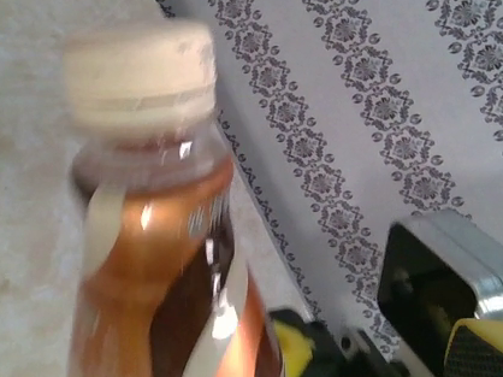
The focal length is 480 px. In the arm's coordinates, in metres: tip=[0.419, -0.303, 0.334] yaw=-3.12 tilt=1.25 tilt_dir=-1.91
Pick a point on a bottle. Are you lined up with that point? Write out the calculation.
Bottle: pixel (177, 364)
Where the gripper would land if lowered straight down: (159, 354)
Gap right in the picture ≈ 0.004 m
Gap up in the picture ≈ -0.001 m
Picture right, in the arm's axes = (cos(yaw), sin(yaw)) = (cos(-3.12), sin(-3.12)) = (-1.000, -0.022)
Picture up, in the arm's axes = (-sin(yaw), cos(yaw)) = (0.022, -1.000)
Move = gap right · picture right + gap up · picture up = 0.004 · (-1.000, -0.022) + (-0.001) · (0.022, -1.000) = (-0.004, 0.001) m
Target = tip + move = (0.419, -0.303) + (-0.004, 0.001) = (0.415, -0.302) m
Length of the move = √((-0.004)² + 0.001²) = 0.004 m
Lined up (within 0.02 m)? 0.004 < 0.02, so yes
